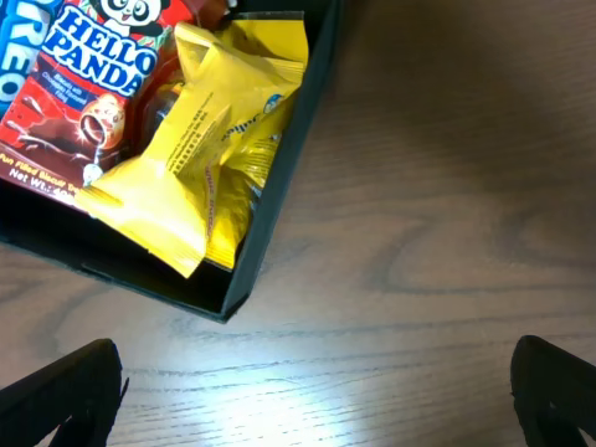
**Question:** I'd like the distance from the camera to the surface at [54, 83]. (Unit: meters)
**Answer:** approx. 0.212 m

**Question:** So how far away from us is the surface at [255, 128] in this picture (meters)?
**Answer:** approx. 0.221 m

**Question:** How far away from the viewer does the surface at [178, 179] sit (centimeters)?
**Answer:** approx. 19.9 cm

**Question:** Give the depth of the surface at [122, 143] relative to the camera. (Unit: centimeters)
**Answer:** approx. 21.7 cm

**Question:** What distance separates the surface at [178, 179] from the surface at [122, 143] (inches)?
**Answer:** approx. 1.8 in

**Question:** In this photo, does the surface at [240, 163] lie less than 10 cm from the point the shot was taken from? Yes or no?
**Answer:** no

